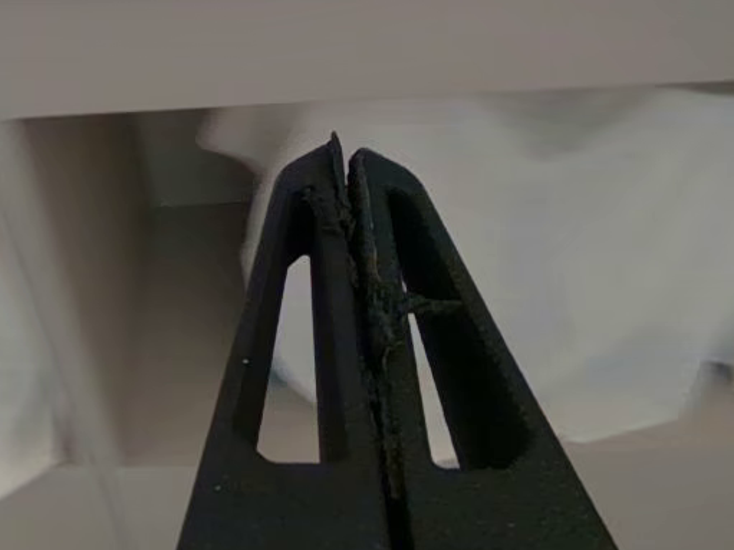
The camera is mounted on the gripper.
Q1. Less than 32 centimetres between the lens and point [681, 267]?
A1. no

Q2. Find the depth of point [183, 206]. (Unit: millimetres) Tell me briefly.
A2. Relative to the camera, point [183, 206] sits at a depth of 1009 millimetres.

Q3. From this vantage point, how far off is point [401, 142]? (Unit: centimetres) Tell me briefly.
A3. The distance from the camera to point [401, 142] is 68.9 centimetres.

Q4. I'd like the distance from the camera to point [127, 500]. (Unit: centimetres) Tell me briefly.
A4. The distance from the camera to point [127, 500] is 84.9 centimetres.

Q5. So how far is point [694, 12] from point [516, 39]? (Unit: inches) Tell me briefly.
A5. Between point [694, 12] and point [516, 39], the distance is 3.7 inches.

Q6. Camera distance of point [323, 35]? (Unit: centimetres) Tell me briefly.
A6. Seen from the camera, point [323, 35] lies at a depth of 50.3 centimetres.

